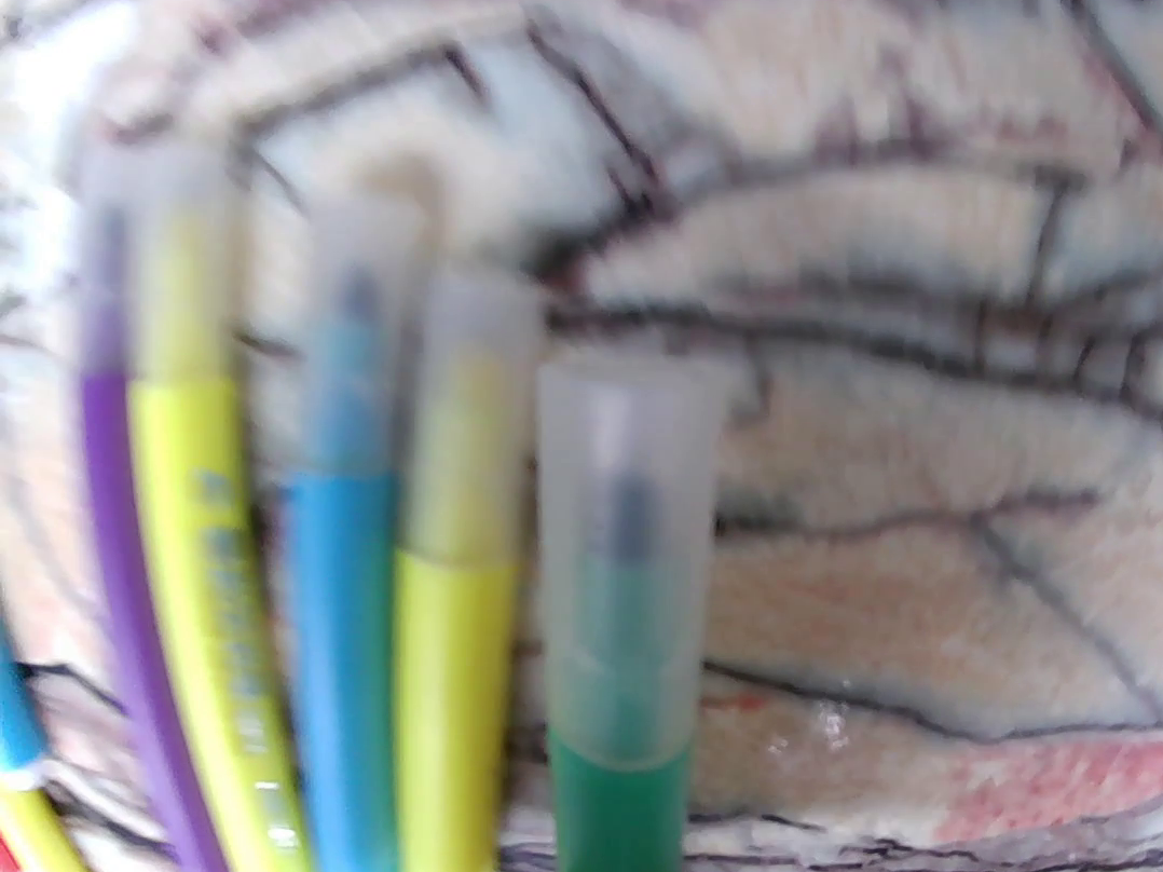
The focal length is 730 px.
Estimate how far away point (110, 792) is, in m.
0.117
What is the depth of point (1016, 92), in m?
0.083
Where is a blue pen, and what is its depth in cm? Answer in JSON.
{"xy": [367, 239], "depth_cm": 9.1}
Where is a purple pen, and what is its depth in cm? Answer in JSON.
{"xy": [108, 192], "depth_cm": 8.9}
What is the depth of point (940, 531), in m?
0.099
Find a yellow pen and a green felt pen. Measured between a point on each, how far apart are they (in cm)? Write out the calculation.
Yellow pen: pixel (471, 419), depth ≈ 9.4 cm
Green felt pen: pixel (630, 426), depth ≈ 5.5 cm
Difference in the image plane ≈ 2.1 cm
Depth difference = 9.4 - 5.5 = 3.9 cm
Distance = sqrt(difference in the image plane^2 + depth difference^2) = sqrt(2.1^2 + 3.9^2) = 4.4 cm
